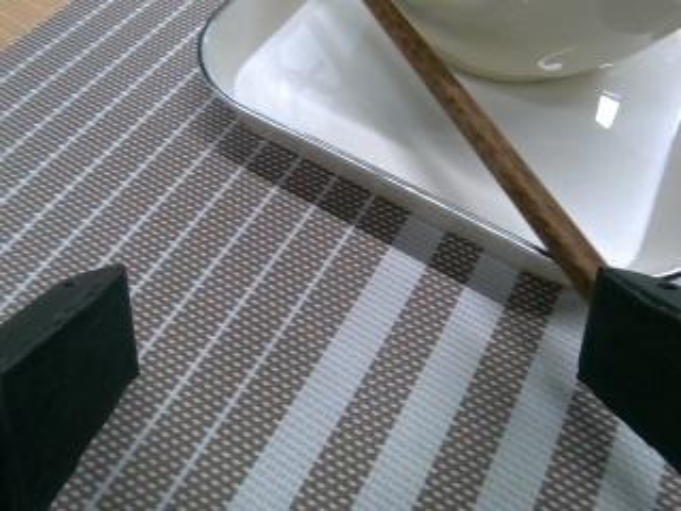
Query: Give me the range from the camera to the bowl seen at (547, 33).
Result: The depth is 12.2 cm.
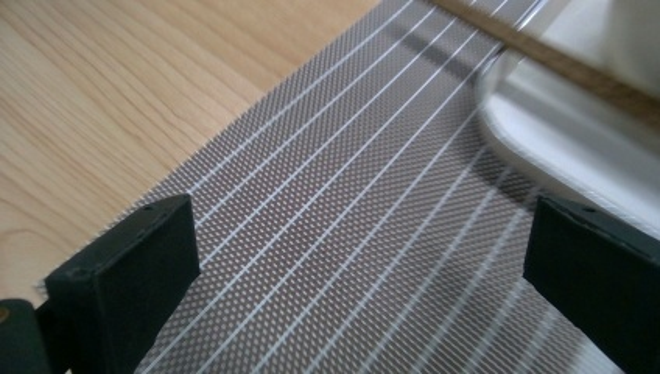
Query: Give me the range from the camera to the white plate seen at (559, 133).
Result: The depth is 14.4 cm.
